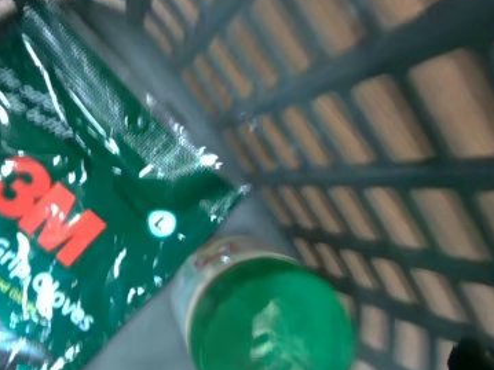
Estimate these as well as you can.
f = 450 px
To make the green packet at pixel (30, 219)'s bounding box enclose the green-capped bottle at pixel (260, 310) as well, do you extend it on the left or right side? Right
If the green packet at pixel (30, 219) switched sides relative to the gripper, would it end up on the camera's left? No
